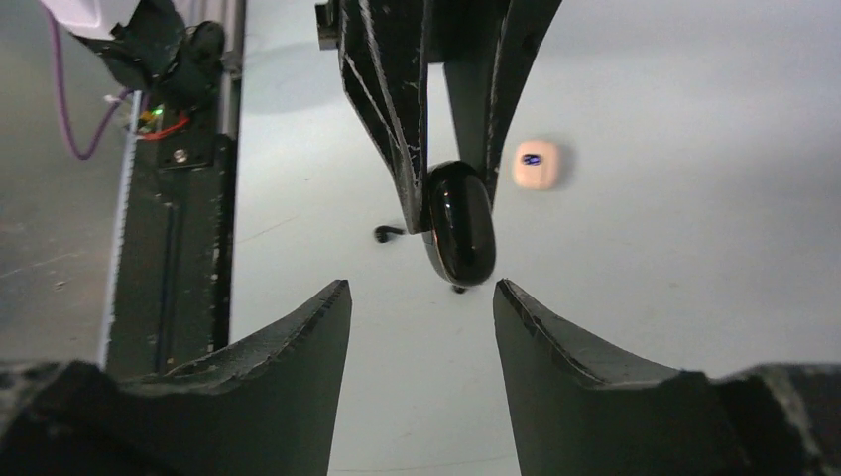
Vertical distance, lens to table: 43.4 centimeters
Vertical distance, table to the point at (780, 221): 0.0 centimeters
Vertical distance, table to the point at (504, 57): 30.5 centimeters
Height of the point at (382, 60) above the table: 31.7 centimeters
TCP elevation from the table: 28.6 centimeters
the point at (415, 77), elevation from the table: 30.9 centimeters
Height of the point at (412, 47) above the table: 31.8 centimeters
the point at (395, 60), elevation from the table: 31.6 centimeters
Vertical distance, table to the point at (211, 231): 0.0 centimeters
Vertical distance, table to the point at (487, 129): 28.5 centimeters
